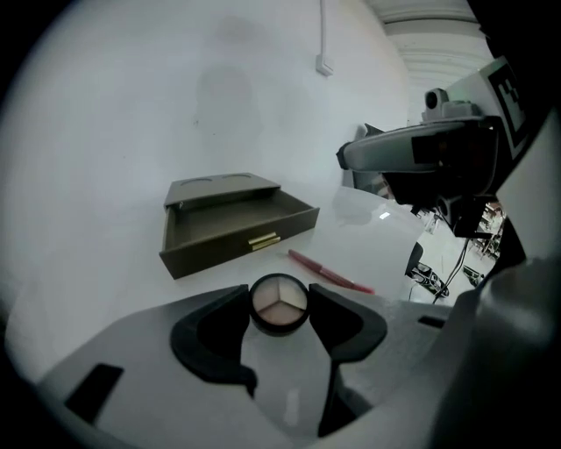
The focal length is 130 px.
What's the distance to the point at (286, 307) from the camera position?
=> approx. 8.3 cm
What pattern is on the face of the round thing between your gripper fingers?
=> It is divided into three wedge-shaped sections by light lines.
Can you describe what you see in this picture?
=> My gripper is holding a small round black item with a three-part face above a white surface, where an open dark box and a red pen-like stick are lying, with some equipment off to the right.
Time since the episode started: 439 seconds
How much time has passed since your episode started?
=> 439 seconds have passed since the episode started.
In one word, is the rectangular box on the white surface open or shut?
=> Open
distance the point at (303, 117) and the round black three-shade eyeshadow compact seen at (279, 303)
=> approx. 65.5 cm
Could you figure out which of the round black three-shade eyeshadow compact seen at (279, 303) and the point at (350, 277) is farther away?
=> the point at (350, 277)
